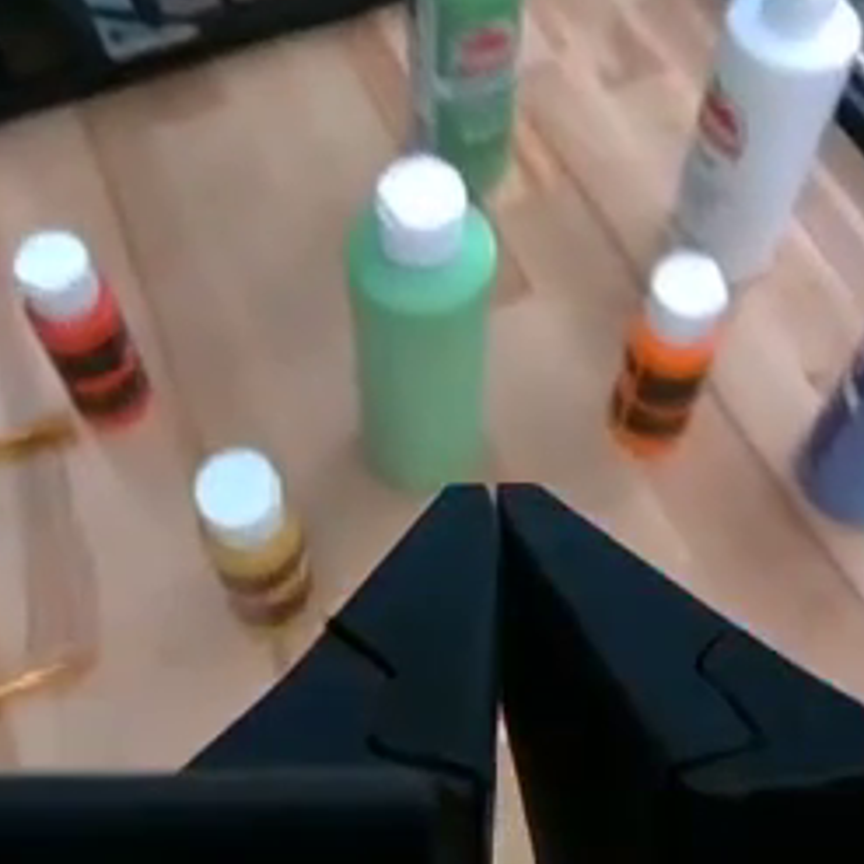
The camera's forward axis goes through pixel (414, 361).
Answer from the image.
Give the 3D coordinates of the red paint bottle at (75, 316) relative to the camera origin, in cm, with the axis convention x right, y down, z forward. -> (-12.4, -1.4, 42.4)
